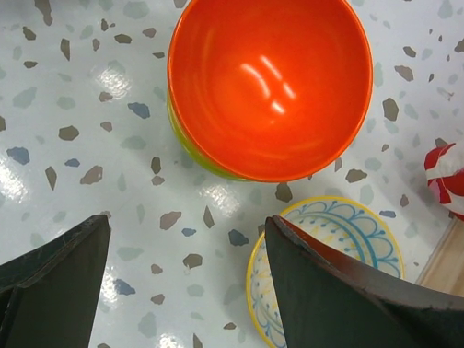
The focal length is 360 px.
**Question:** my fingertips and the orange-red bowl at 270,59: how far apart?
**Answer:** 0.134 m

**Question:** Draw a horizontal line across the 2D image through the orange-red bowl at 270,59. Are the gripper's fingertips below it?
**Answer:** yes

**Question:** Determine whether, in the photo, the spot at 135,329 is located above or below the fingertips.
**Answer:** below

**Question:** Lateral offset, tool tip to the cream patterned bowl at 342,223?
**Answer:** right: 0.122 m

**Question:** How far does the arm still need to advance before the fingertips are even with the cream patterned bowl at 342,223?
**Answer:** 0.075 m

